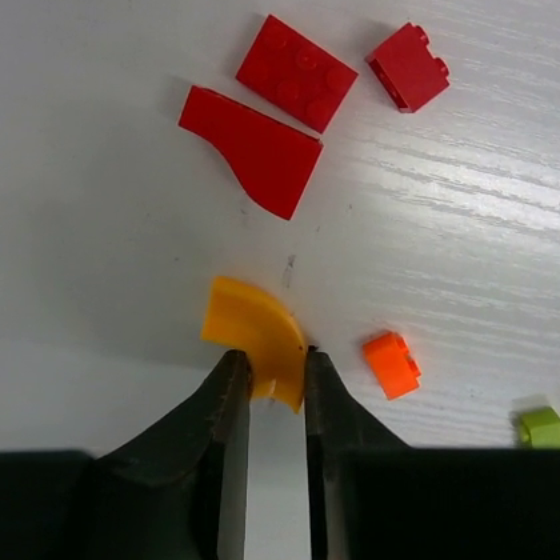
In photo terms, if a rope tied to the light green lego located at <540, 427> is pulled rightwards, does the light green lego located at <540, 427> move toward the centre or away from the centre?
away from the centre
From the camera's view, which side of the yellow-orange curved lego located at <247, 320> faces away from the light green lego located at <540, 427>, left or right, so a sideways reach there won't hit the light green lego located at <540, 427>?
left
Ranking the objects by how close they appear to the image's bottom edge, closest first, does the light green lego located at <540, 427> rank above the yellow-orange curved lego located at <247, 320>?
yes
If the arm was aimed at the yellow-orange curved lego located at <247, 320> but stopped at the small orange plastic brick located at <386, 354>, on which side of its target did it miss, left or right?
right
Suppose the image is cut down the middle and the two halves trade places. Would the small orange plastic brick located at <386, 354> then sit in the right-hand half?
no
